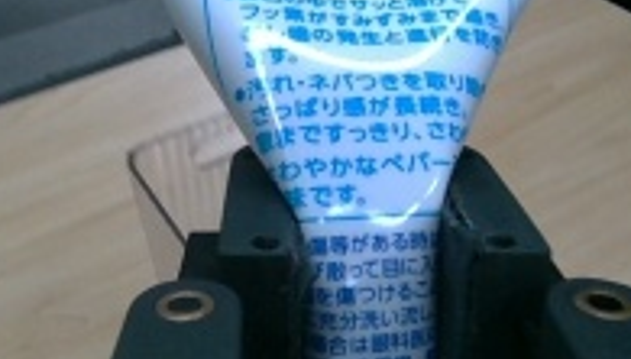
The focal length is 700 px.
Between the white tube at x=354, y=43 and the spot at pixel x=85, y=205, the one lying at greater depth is the spot at pixel x=85, y=205.
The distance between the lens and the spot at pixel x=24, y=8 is 168.5 cm.
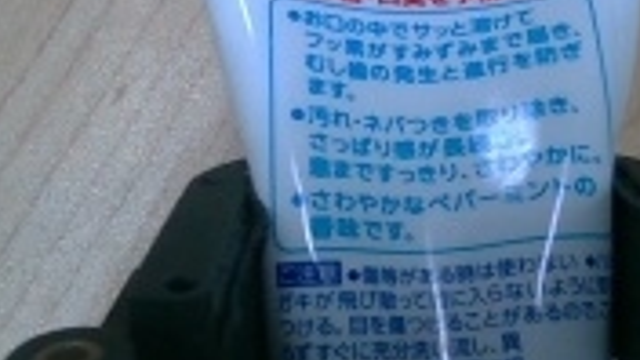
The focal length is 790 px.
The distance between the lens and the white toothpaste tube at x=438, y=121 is 7.9 cm.
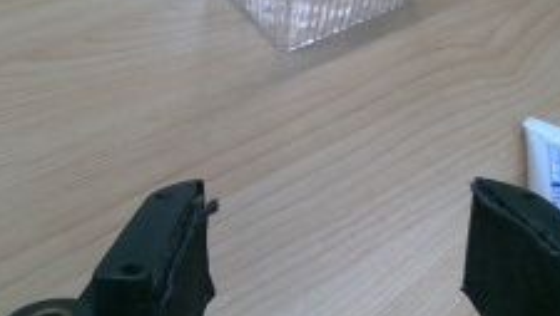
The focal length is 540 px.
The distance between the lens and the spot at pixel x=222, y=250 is 21.8 cm.
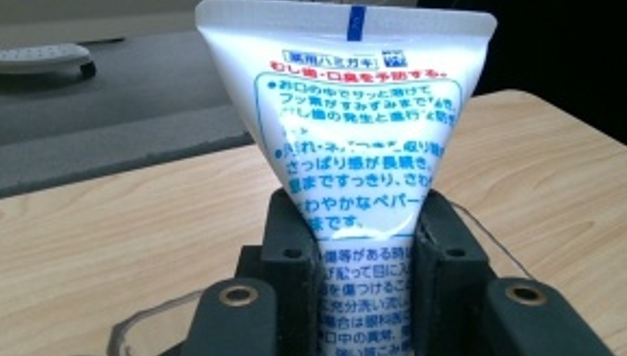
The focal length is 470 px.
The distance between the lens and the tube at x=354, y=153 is 9.0 cm.
